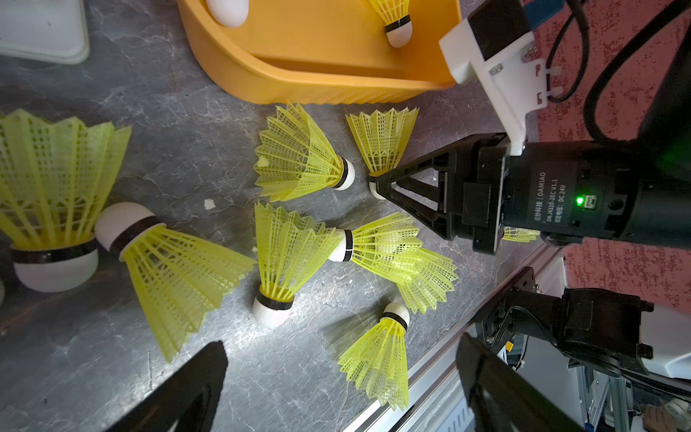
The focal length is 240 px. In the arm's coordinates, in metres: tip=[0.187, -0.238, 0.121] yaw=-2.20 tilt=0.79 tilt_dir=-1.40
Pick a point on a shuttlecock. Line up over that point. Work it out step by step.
Shuttlecock: at (183, 270)
Spot straight below the gripper: (270, 300)
Error right in the image ≈ -0.050 m
Error up in the image ≈ 0.027 m
Image right, in the arm's axes = (cos(yaw), sin(yaw)) = (cos(-2.20), sin(-2.20)) = (-0.589, -0.808)
Image up, in the arm's axes = (-sin(yaw), cos(yaw)) = (0.808, -0.589)
Move = error right * image right + error up * image up = -0.050 * (-0.589, -0.808) + 0.027 * (0.808, -0.589) = (0.051, 0.024) m
New position = tip + move = (0.187, -0.238) + (0.051, 0.024) = (0.238, -0.214) m
Length of the move = sqrt(0.051^2 + 0.024^2) = 0.056 m
Lined up before the move (within 0.02 m)? 0.056 >= 0.02, so no
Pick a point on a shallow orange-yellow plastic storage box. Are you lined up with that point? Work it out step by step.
Shallow orange-yellow plastic storage box: at (308, 51)
Spot straight below the gripper: (270, 300)
Error right in the image ≈ 0.036 m
Error up in the image ≈ 0.190 m
Image right, in the arm's axes = (cos(yaw), sin(yaw)) = (cos(-2.20), sin(-2.20)) = (-0.589, -0.808)
Image up, in the arm's axes = (-sin(yaw), cos(yaw)) = (0.808, -0.589)
Move = error right * image right + error up * image up = 0.036 * (-0.589, -0.808) + 0.190 * (0.808, -0.589) = (0.132, -0.141) m
New position = tip + move = (0.187, -0.238) + (0.132, -0.141) = (0.319, -0.379) m
Length of the move = sqrt(0.132^2 + (-0.141)^2) = 0.193 m
Lined up (within 0.02 m)? 0.193 >= 0.02, so no
